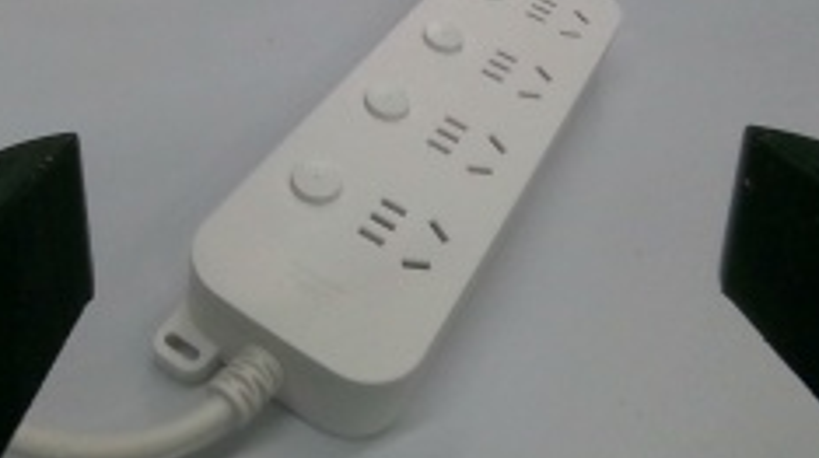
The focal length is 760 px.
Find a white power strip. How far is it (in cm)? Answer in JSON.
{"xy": [407, 176], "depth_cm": 22.4}
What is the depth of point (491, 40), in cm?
27.4
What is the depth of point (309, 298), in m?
0.19
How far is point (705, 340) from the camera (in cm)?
23.6
